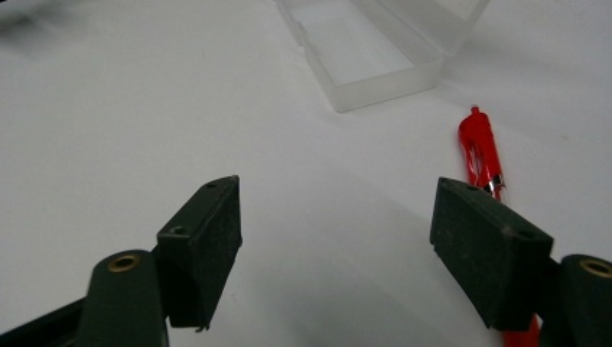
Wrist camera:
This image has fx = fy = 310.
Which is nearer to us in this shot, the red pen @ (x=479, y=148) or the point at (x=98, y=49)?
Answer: red pen @ (x=479, y=148)
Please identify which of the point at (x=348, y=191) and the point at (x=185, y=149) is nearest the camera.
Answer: point at (x=348, y=191)
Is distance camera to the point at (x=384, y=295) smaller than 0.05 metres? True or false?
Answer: False.
